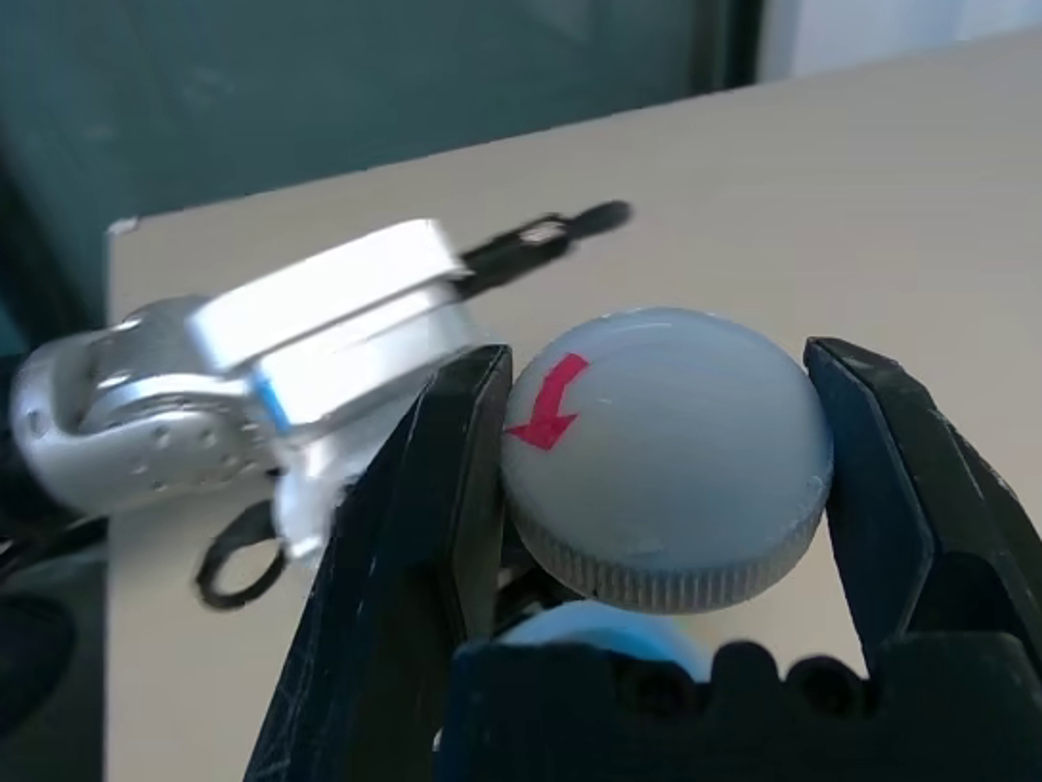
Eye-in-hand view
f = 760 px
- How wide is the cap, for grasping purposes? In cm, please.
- 5.0 cm
